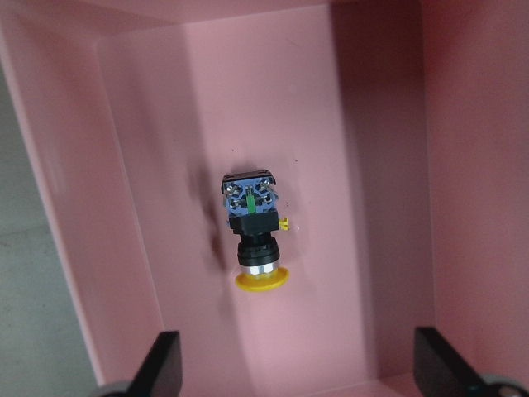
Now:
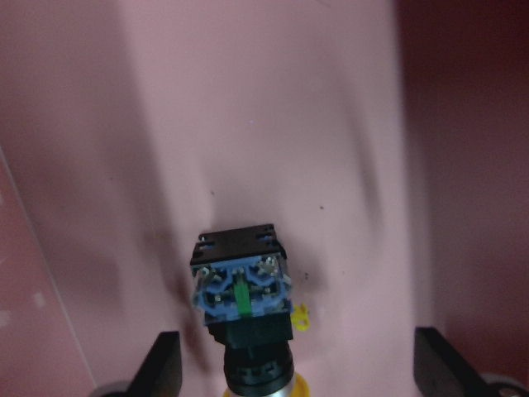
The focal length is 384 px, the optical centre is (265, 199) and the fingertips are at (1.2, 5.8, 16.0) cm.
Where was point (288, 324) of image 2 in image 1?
[277, 219]
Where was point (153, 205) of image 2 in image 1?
[198, 157]
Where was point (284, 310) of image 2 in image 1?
[274, 211]
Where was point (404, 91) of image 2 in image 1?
[342, 92]
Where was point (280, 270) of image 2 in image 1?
[272, 189]
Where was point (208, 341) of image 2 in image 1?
[227, 247]
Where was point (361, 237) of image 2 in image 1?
[320, 181]
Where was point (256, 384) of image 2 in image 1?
[257, 257]
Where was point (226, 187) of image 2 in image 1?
[240, 147]
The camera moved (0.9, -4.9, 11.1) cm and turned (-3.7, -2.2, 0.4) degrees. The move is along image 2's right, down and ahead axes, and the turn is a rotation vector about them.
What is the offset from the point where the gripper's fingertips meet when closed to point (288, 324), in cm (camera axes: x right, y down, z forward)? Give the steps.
Match in image 1: (277, 219)
Lens distortion: small
Corrected for the turn = (277, 219) rotated by (3.7, 2.2, -0.4) degrees = (292, 194)
Parallax in y = 194 - 324 = -130 px
Pixels from centre = 194 - 199 = -5 px
Depth = (focal length × move down - pixels from centre × move ahead) / parallax = (384 × (-4.9) - (-5) × 11.1) / (-130) = (-1881.6 - (-55.5)) / (-130) = -1826.1 / (-130) = 14.0 cm
Right of the camera = (x - centre x) × depth / focal length = (288 - 265) × 14.0 / 384 = 0.8 cm
Down from the camera = (y - centre y) × depth / focal length = (324 - 199) × 14.0 / 384 = 4.6 cm
Offset = (right, down, depth) - fingertips = (0.8, 4.6, 14.0) - (1.2, 5.8, 16.0) = (-0.4, -1.2, -2.0) cm
Between the fingers? maybe
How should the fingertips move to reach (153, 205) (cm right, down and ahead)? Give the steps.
Match in image 1: (198, 157)
Lens distortion: small
Corrected for the turn = (198, 157) rotated by (3.7, 2.2, -0.4) degrees = (212, 132)
Parallax in y = 132 - 205 = -73 px
Pixels from centre = 132 - 199 = -67 px
Depth = (focal length × move down - pixels from centre × move ahead) / parallax = (384 × (-4.9) - (-67) × 11.1) / (-73) = (-1881.6 - (-743.7)) / (-73) = -1137.9 / (-73) = 15.6 cm
Right of the camera = (x - centre x) × depth / focal length = (153 - 265) × 15.6 / 384 = -4.5 cm
Down from the camera = (y - centre y) × depth / focal length = (205 - 199) × 15.6 / 384 = 0.2 cm
Offset = (right, down, depth) - fingertips = (-4.5, 0.2, 15.6) - (1.2, 5.8, 16.0) = (-5.7, -5.6, -0.4) cm
Between the fingers? no
